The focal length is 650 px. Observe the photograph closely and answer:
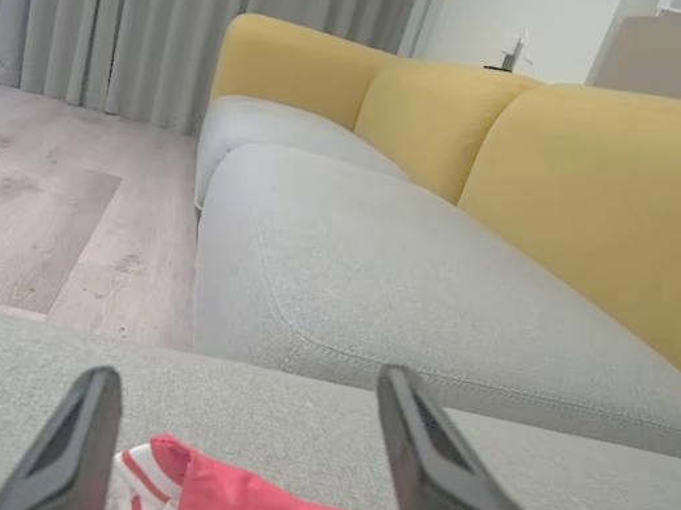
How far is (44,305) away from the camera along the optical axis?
116.8 centimetres

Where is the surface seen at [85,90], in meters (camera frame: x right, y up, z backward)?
(-1.361, 0.882, -3.409)

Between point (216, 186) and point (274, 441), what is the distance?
1.09 meters

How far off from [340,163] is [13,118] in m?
1.77

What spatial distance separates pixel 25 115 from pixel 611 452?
2.85m

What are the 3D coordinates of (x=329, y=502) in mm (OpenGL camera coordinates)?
(-4, -110, -280)

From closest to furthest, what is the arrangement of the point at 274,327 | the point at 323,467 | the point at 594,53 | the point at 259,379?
the point at 323,467 < the point at 259,379 < the point at 274,327 < the point at 594,53

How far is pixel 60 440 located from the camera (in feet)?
0.27

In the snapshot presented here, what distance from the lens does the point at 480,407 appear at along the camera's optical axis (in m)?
0.61

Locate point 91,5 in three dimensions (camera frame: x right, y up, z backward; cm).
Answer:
(-126.4, 126.7, -329.1)

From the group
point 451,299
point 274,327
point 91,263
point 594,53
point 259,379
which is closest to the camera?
point 259,379

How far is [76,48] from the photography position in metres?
3.33

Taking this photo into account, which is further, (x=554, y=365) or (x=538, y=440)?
(x=554, y=365)

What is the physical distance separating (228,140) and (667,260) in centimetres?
112.6

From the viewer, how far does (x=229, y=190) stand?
1.18 m

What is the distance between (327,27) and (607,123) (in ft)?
8.49

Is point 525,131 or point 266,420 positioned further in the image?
point 525,131

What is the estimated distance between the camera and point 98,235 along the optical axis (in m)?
1.62

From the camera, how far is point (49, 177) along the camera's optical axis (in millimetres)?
1961

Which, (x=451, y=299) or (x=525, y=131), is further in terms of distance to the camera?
(x=525, y=131)

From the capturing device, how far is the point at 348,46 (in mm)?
2802

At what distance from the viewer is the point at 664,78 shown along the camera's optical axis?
1618 mm

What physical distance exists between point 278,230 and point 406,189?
0.63 m
